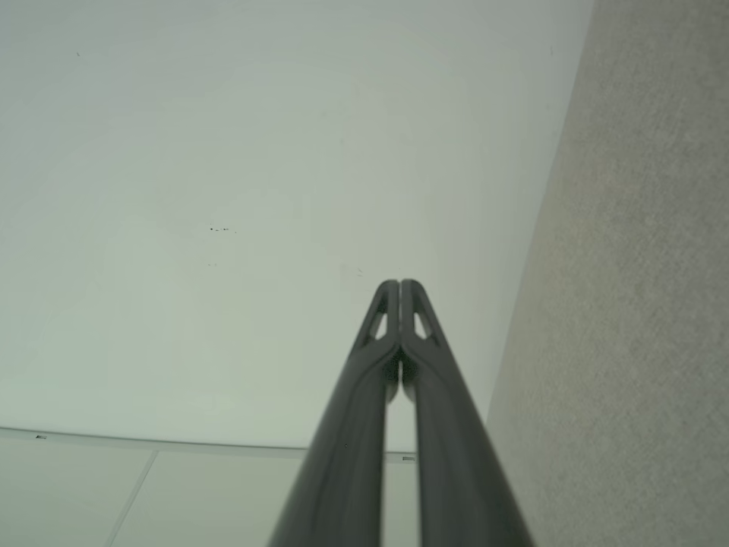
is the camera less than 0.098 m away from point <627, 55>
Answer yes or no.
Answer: No.
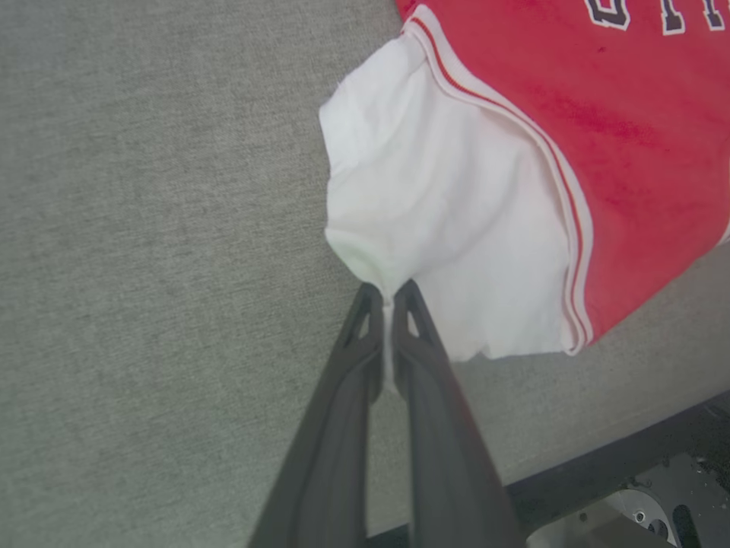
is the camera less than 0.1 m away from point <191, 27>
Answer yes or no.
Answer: No.
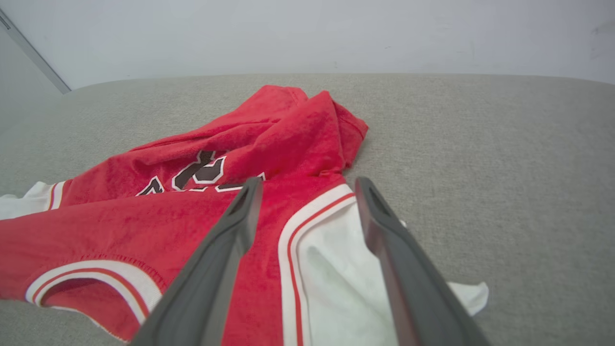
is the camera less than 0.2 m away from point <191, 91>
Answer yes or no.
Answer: No.
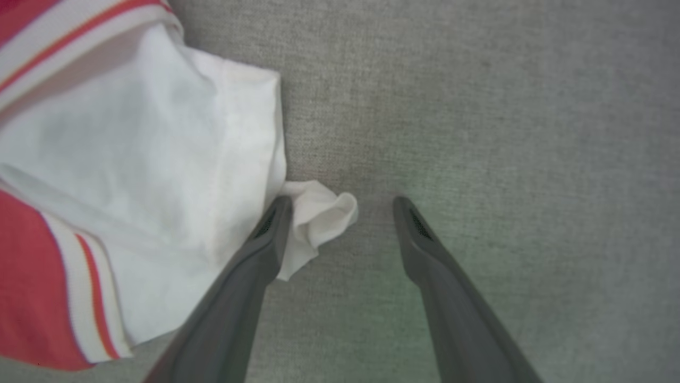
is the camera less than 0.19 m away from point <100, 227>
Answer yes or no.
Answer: Yes.
